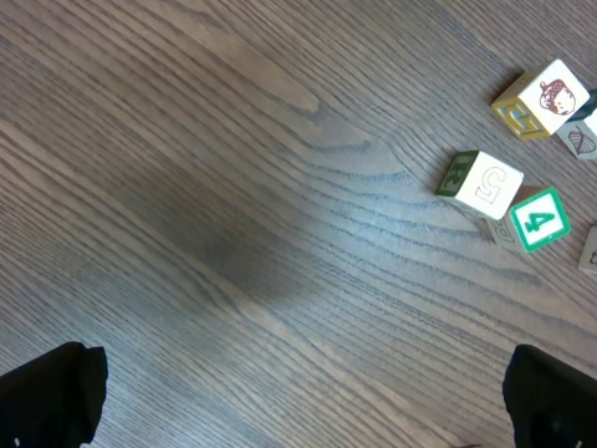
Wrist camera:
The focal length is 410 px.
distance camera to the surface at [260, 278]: 25cm
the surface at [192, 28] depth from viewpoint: 24cm
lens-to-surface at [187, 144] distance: 24cm
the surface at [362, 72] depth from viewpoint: 25cm
